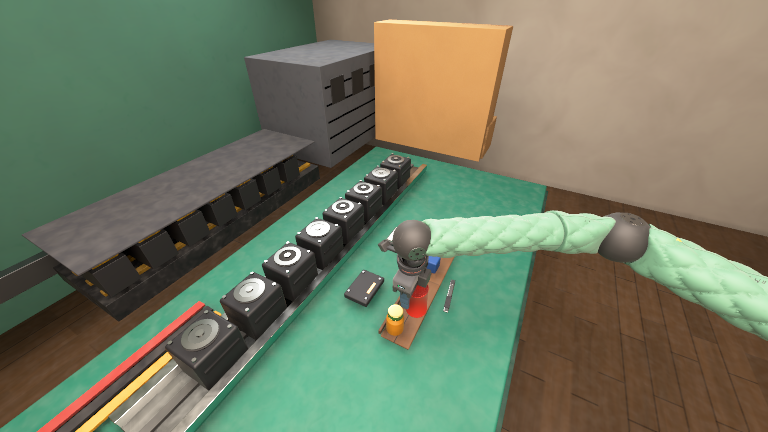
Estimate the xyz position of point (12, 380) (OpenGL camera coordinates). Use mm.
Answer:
(-1895, -839, -1556)

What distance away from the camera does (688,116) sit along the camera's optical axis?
7.607ft

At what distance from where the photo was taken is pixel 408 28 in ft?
5.463

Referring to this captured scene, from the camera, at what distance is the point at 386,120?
2034 millimetres

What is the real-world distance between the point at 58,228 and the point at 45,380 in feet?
3.843

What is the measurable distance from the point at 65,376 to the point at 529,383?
93.81 inches

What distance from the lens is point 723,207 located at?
2.511 m

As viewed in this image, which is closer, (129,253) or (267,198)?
(129,253)

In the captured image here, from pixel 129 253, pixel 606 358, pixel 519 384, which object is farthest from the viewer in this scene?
pixel 606 358

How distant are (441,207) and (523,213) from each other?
1.268 feet

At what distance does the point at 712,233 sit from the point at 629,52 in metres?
1.630

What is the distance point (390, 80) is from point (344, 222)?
112.1cm

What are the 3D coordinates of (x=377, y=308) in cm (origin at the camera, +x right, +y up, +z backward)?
(-2.2, -31.0, -102.2)

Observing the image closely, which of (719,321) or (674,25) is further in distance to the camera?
(674,25)

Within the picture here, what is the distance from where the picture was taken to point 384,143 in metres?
3.762

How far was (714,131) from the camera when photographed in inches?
90.33

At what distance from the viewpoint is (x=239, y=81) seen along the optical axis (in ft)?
6.738

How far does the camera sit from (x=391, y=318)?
34.91 inches

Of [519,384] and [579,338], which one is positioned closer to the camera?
[519,384]

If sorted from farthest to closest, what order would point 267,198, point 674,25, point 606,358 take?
point 674,25, point 606,358, point 267,198

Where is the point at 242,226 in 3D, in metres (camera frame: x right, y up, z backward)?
(-0.610, -0.045, -1.315)

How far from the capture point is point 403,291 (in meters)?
0.702

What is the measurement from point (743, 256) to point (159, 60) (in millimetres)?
4104
